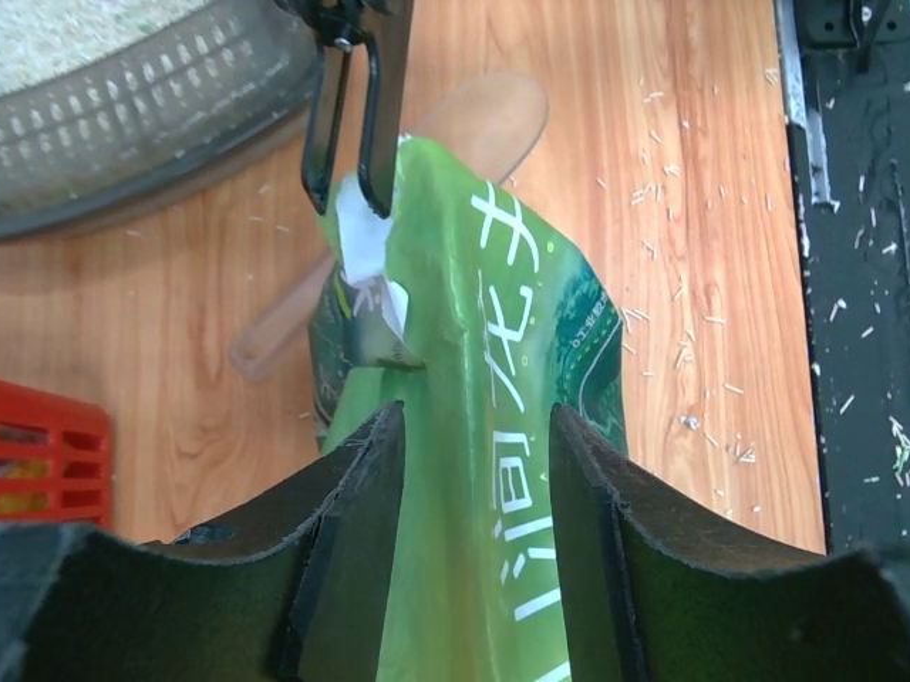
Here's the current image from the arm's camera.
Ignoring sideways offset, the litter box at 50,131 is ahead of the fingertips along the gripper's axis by 19 centimetres.
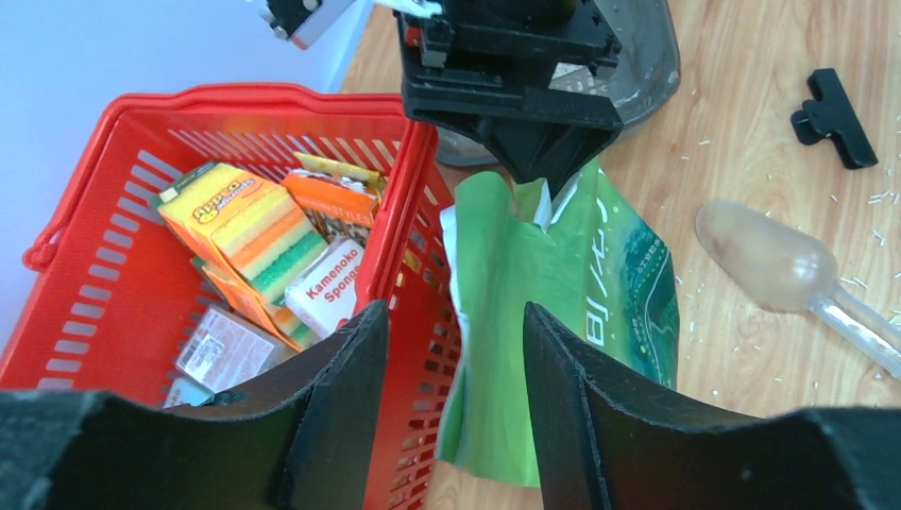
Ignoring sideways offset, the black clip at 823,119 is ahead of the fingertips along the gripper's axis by 26 centimetres.
